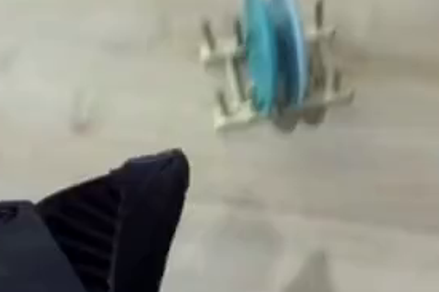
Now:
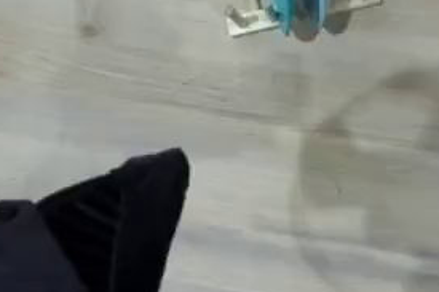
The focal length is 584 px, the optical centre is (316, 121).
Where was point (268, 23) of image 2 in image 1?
[251, 113]
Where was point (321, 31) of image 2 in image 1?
[299, 121]
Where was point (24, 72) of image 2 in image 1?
[14, 167]
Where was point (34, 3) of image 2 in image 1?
[33, 106]
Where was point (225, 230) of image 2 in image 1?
out of view
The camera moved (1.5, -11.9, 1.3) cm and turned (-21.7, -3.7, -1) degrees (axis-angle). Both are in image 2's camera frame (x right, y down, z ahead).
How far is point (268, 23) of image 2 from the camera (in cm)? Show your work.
In image 1: (251, 113)
Lens distortion: small
With the camera's turn undone = (251, 113) rotated by (21.7, 3.7, 1) degrees = (288, -121)
Disparity in y = -121 - 23 = -144 px
Pixels from centre = -121 - 121 = -242 px
Depth = (focal length * move down - pixels from centre * move ahead) / disparity = (584 * (-11.9) - (-242) * 1.3) / (-144) = (-6949.6 - (-314.6)) / (-144) = -6635 / (-144) = 46.1 cm
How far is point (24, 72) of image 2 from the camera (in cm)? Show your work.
In image 1: (14, 167)
Lens distortion: small
With the camera's turn undone = (14, 167) rotated by (21.7, 3.7, 1) degrees = (50, -63)
Disparity in y = -63 - 72 = -135 px
Pixels from centre = -63 - 121 = -184 px
Depth = (focal length * move down - pixels from centre * move ahead) / disparity = (584 * (-11.9) - (-184) * 1.3) / (-135) = (-6949.6 - (-239.2)) / (-135) = -6710.4 / (-135) = 49.7 cm
